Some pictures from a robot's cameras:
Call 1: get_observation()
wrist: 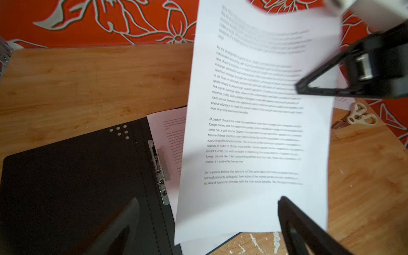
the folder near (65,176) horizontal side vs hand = left
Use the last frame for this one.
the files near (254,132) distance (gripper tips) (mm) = 133
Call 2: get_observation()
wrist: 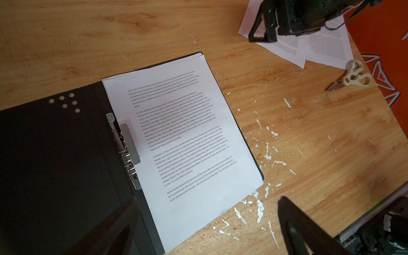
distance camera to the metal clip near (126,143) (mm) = 253
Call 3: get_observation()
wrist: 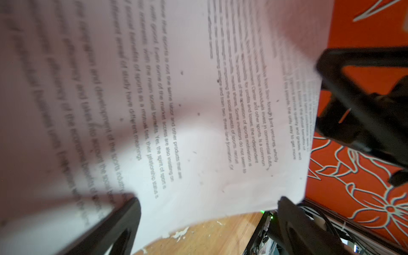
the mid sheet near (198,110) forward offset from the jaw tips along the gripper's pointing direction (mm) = 39
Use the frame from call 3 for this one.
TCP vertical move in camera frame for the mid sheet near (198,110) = up
